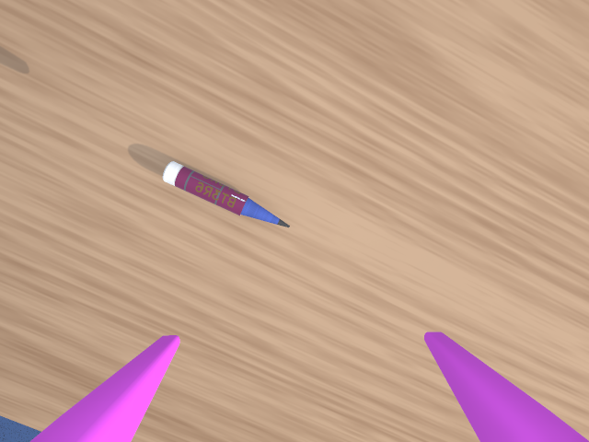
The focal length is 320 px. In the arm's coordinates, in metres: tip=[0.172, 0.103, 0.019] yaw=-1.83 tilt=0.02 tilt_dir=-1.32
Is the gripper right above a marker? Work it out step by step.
Marker: at (216, 193)
Going straight down, the gripper lands at: (297, 253)
Gap right in the image ≈ -0.050 m
Gap up in the image ≈ 0.045 m
Image right, in the arm's axes = (cos(yaw), sin(yaw)) = (cos(-1.83), sin(-1.83)) = (-0.256, -0.967)
Image up, in the arm's axes = (-sin(yaw), cos(yaw)) = (0.967, -0.256)
Move = gap right × image right + gap up × image up = -0.050 × (-0.256, -0.967) + 0.045 × (0.967, -0.256) = (0.056, 0.037) m
Goal = tip + move = (0.172, 0.103) + (0.056, 0.037) = (0.228, 0.140) m
Length of the move = √(0.056² + 0.037²) = 0.067 m
Lined up (within 0.02 m)? 0.067 ≥ 0.02, so no
